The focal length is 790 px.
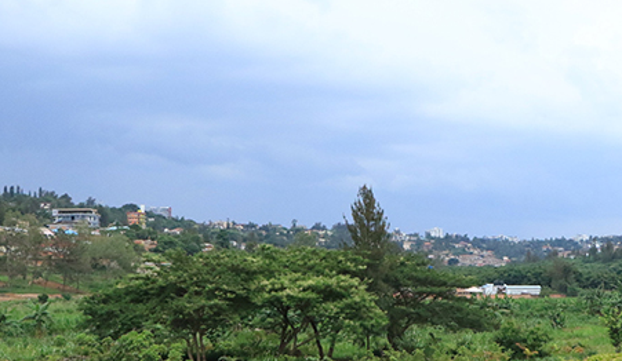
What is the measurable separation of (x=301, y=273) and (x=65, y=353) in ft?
29.2

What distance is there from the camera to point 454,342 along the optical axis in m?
32.0

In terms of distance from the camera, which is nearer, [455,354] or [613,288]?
[455,354]

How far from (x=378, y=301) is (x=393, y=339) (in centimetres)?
192

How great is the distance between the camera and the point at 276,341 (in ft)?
90.8

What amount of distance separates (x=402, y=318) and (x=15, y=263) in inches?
2120

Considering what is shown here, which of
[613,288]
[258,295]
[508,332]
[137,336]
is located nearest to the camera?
[137,336]

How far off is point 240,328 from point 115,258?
5541 cm

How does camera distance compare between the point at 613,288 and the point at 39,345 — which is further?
the point at 613,288

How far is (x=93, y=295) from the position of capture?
25008mm

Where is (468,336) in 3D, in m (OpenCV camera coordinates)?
(6.99, 6.97, 34.12)

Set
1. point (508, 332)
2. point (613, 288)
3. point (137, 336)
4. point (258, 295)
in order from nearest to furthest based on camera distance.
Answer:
point (137, 336) < point (258, 295) < point (508, 332) < point (613, 288)

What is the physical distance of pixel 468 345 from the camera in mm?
28994

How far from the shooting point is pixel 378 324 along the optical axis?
78.4 feet

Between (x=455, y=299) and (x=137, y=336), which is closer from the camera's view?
(x=137, y=336)

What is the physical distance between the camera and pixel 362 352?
25278mm

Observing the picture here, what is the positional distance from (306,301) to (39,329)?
59.0 ft

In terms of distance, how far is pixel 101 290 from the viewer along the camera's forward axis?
25.2 metres

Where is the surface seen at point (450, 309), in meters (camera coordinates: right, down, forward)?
(4.92, 4.56, 27.22)

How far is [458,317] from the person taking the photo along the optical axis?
26997 millimetres

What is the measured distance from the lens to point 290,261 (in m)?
24.9

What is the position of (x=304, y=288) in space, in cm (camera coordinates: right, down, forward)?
(-18, 308, 2229)

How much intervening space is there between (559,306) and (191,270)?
125 feet
